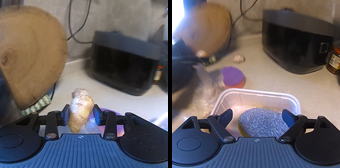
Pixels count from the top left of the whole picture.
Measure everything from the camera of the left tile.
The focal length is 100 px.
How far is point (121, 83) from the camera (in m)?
0.365
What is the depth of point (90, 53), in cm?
59.1
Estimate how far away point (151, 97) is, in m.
0.352
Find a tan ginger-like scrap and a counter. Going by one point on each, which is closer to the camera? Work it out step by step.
Tan ginger-like scrap: at (80, 112), depth ≈ 12.2 cm
Counter: at (107, 98), depth ≈ 34.5 cm
Compare the depths: 12.2 < 34.5
Closer to the camera: tan ginger-like scrap
